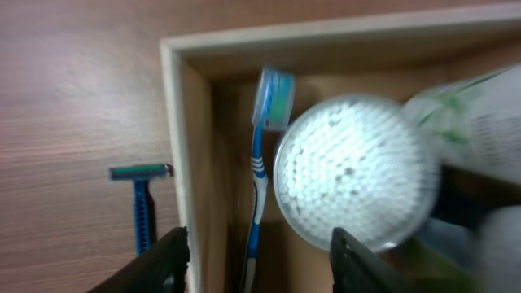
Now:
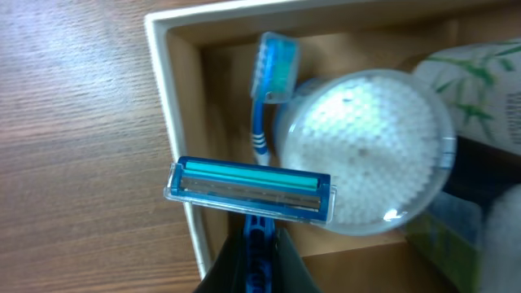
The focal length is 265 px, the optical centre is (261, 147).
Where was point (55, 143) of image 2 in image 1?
[77, 163]
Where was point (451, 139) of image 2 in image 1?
[433, 161]
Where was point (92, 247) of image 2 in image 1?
[94, 267]
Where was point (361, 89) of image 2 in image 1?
[346, 112]
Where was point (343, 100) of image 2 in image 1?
[329, 122]
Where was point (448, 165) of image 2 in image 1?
[435, 186]
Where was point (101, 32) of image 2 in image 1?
[131, 70]
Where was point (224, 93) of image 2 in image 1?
[231, 124]
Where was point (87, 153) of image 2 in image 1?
[103, 173]
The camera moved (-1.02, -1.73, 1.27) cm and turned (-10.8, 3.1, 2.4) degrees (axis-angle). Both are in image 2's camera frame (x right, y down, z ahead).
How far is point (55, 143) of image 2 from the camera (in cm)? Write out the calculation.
In image 1: (77, 163)
Lens distortion: small
Without the rotation = (77, 163) rotated by (10.8, -3.1, -2.4) degrees = (54, 121)
Shift in y = 121 - 143 = -22 px
Pixels from centre = 121 - 147 = -26 px
Depth = (focal length * move down - pixels from centre * move ahead) / shift = (265 * (-1.73) - (-26) * 1.27) / (-22) = (-458.45 - (-33.02)) / (-22) = -425.43 / (-22) = 19.3 cm
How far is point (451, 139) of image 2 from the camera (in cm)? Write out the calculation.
In image 1: (433, 161)
Lens distortion: small
Without the rotation = (433, 161) rotated by (10.8, -3.1, -2.4) degrees = (414, 104)
Shift in x = 414 - 451 = -37 px
Pixels from centre = 414 - 261 = 153 px
Depth = (focal length * move right - pixels from centre * move ahead) / shift = (265 * (-1.02) - 153 * 1.27) / (-37) = (-270.3 - 194.31) / (-37) = -464.61 / (-37) = 12.6 cm
